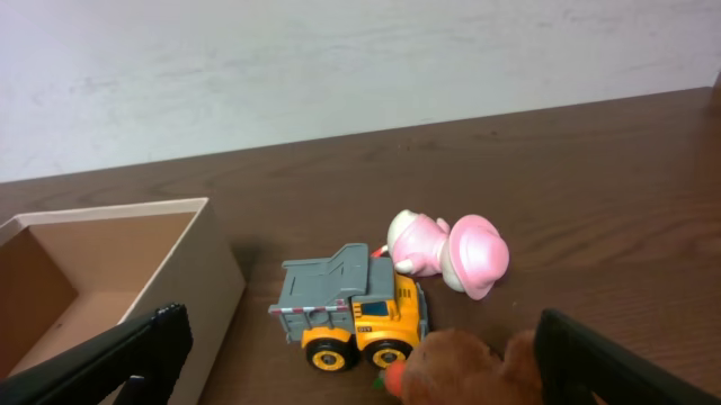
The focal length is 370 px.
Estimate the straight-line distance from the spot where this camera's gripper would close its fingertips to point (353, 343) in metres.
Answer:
0.167

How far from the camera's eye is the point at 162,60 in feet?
1.797

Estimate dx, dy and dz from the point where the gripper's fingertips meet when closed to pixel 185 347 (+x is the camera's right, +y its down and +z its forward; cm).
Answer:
(-4.6, 0.4, 0.2)

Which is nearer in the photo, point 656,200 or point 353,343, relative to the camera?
point 353,343

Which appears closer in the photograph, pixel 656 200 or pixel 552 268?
pixel 552 268

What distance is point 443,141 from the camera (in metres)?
0.544

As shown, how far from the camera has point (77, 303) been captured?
0.359 metres

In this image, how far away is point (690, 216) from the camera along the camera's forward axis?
13.32 inches

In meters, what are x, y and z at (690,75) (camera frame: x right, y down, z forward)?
(0.519, -0.195, 0.565)

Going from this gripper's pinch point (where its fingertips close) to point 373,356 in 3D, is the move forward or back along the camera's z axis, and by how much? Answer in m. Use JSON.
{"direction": "forward", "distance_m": 0.144}

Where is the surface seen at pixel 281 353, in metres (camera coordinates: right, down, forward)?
(-0.059, 0.118, 0.281)

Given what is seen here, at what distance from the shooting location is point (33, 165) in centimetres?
65.2

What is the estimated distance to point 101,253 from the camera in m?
0.322

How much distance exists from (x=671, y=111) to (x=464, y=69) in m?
0.298

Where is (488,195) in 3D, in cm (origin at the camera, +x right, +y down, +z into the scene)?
(14.9, -0.7, 41.4)

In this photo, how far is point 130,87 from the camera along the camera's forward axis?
571 millimetres

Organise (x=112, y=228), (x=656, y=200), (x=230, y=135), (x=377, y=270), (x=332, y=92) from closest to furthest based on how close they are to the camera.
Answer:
1. (x=377, y=270)
2. (x=112, y=228)
3. (x=656, y=200)
4. (x=332, y=92)
5. (x=230, y=135)

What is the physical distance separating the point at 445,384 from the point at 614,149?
1.406 feet

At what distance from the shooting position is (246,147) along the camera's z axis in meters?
0.630

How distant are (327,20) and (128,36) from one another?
29.2 centimetres

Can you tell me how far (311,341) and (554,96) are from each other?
0.551 m

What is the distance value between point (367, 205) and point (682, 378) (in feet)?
0.983

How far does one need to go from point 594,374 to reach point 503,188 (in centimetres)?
37.3

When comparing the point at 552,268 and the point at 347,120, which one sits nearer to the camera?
the point at 552,268

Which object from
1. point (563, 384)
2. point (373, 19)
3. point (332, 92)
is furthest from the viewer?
point (332, 92)

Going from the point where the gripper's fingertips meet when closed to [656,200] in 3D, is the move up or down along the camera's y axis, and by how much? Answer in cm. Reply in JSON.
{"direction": "up", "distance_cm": 3.5}

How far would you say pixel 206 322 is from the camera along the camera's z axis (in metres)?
0.274
